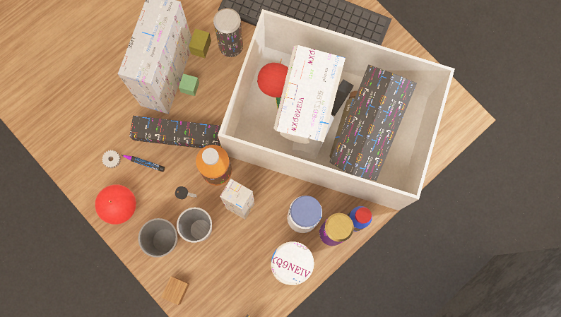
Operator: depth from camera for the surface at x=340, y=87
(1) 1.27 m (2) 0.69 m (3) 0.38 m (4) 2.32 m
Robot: 1
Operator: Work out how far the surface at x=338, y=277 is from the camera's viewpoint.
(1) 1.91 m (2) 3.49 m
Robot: 1
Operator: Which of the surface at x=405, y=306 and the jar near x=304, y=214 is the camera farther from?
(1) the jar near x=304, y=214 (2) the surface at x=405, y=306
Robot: 2
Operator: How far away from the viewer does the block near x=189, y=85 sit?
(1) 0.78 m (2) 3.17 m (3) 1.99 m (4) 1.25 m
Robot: 4
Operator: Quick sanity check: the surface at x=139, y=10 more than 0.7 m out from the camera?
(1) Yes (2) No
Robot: 1
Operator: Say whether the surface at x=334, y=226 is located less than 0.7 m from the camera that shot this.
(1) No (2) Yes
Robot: 1
